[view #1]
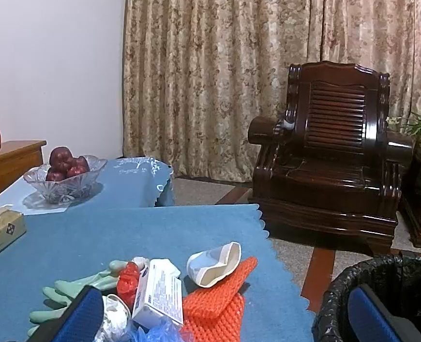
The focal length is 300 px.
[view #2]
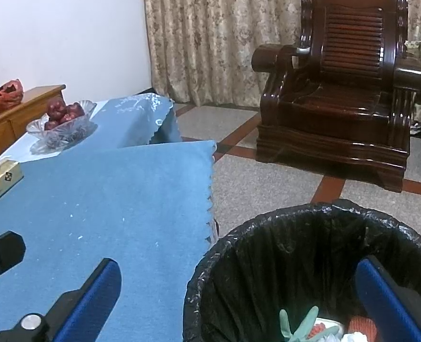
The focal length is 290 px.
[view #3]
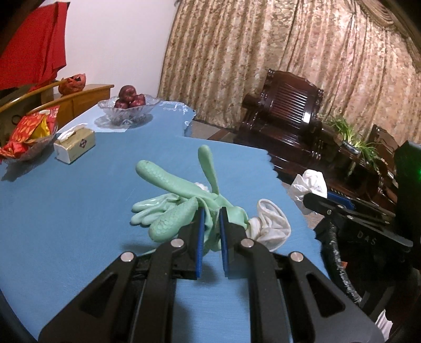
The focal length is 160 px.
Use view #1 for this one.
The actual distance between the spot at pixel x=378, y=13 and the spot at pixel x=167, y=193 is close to 1.91 m.
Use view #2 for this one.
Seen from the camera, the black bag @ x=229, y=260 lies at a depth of 0.39 m.
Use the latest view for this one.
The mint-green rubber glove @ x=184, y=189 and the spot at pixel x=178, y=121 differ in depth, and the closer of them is the mint-green rubber glove @ x=184, y=189.
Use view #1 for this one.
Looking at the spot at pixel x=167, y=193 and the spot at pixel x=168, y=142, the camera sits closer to the spot at pixel x=167, y=193.
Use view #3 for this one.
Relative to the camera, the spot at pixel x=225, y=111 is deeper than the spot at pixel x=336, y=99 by 0.77 m.
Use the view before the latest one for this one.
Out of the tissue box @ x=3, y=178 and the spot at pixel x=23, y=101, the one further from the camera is the spot at pixel x=23, y=101.
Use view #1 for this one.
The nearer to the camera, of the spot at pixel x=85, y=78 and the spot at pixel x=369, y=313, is the spot at pixel x=369, y=313.
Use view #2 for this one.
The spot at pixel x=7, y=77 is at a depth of 1.55 m.
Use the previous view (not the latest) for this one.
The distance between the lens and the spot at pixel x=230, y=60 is 2.33 m.
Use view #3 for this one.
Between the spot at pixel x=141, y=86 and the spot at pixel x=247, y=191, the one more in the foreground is the spot at pixel x=247, y=191.
